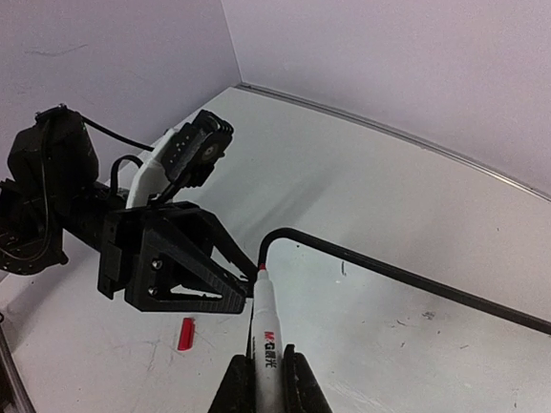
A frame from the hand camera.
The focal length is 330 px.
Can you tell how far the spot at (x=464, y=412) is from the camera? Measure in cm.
25.6cm
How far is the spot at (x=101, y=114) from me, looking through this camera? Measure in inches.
22.4in
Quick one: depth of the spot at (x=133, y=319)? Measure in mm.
398mm
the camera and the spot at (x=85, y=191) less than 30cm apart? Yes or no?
yes
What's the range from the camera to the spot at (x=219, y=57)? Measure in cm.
73.7cm
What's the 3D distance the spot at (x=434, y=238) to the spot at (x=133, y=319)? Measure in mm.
418mm
